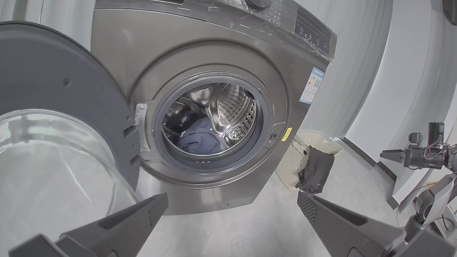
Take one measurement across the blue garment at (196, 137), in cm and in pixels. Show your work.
True size ≈ 12.0 cm
Opposite edges: (190, 126), (205, 154)
Apparent size = √((205 − 190)² + (154 − 126)²) = 32 px
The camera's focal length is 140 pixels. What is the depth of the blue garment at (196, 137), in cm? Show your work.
Depth = focal length × true size / apparent size = 140 × 12.0 / 32 = 52.5 cm
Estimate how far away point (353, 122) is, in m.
1.813
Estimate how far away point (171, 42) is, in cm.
21.9
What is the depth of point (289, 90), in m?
0.359
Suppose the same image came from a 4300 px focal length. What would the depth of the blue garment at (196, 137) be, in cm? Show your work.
Depth = focal length × true size / apparent size = 4300 × 12.0 / 32 = 1612.5 cm
